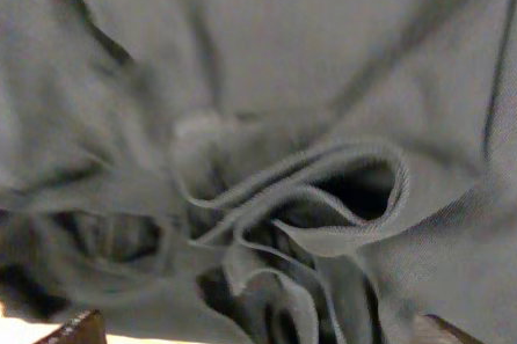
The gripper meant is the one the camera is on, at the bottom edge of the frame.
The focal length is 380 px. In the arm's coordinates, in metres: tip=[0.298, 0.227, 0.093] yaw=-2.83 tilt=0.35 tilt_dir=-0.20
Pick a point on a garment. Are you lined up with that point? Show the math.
Garment: pixel (268, 168)
Spot straight below the gripper: (321, 225)
Error right in the picture ≈ -0.028 m
Error up in the picture ≈ 0.023 m
Picture right, in the arm's axes = (cos(yaw), sin(yaw)) = (cos(-2.83), sin(-2.83)) = (-0.952, -0.307)
Picture up, in the arm's axes = (-sin(yaw), cos(yaw)) = (0.307, -0.952)
Move = error right × picture right + error up × picture up = -0.028 × (-0.952, -0.307) + 0.023 × (0.307, -0.952) = (0.034, -0.013) m
Goal = tip + move = (0.298, 0.227) + (0.034, -0.013) = (0.332, 0.214) m
Length of the move = √(0.034² + (-0.013)²) = 0.036 m
Lined up (within 0.02 m)? 0.036 ≥ 0.02, so no
